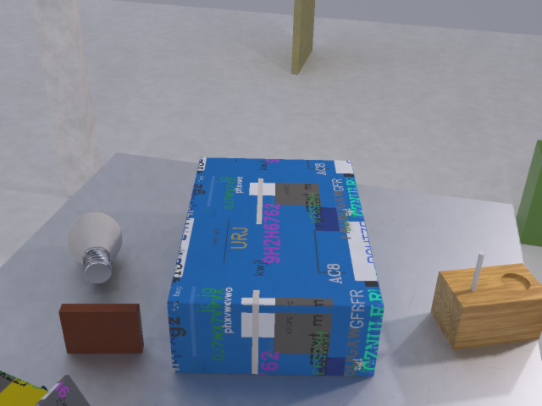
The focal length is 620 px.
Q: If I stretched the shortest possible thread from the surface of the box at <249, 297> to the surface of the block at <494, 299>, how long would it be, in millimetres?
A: 65
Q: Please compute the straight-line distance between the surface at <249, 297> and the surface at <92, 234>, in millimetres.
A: 202
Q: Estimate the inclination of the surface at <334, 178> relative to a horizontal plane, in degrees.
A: 0
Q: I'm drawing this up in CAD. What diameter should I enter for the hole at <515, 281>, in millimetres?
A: 25
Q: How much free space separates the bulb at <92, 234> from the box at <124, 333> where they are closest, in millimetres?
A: 64
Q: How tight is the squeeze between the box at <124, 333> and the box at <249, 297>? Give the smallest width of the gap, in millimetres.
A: 29
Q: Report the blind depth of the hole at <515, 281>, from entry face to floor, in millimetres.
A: 4
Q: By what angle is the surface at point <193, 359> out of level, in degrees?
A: 90
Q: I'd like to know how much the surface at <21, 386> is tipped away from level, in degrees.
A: 0
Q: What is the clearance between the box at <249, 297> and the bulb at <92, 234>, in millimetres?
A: 70
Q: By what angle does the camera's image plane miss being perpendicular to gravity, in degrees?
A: 59
